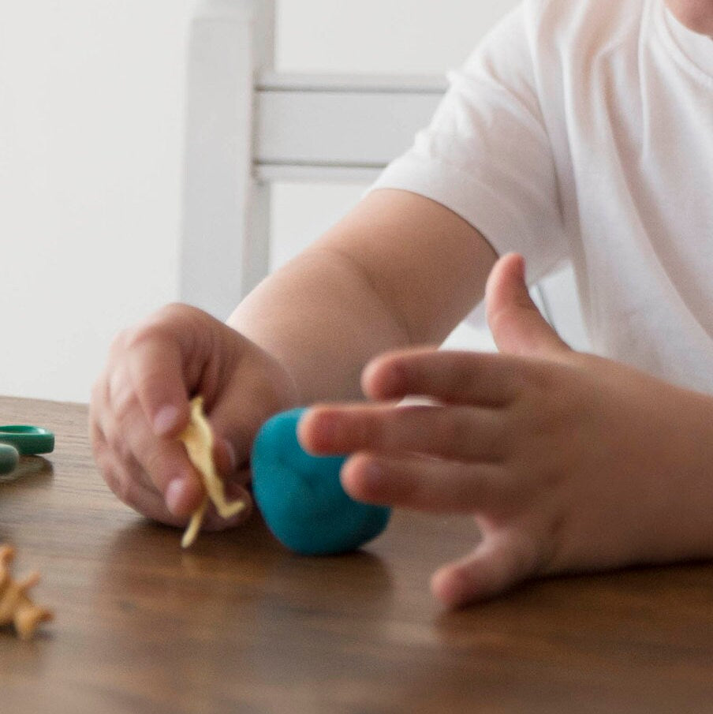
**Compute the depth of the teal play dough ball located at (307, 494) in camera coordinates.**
About 61.5 centimeters

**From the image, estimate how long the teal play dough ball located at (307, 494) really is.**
About 5.6 centimeters

